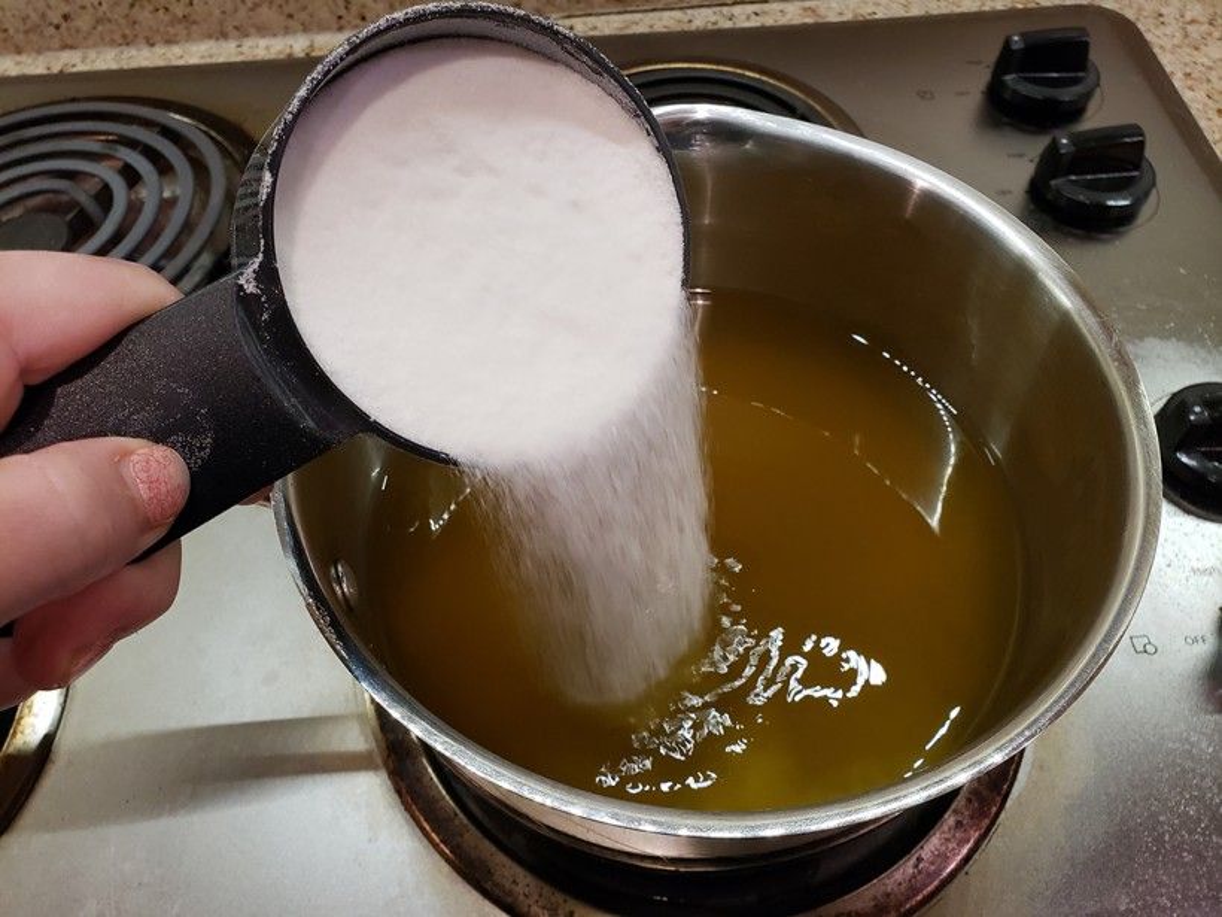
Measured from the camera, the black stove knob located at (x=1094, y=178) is 42.9 cm away.
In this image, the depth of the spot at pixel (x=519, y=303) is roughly 32.8 cm.
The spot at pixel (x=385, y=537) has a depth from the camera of 41.0 cm.
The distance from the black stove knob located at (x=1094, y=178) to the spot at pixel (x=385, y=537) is 21.8 cm.
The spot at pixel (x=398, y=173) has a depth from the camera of 32.3 cm.
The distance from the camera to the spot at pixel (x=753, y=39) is 48.0 cm.
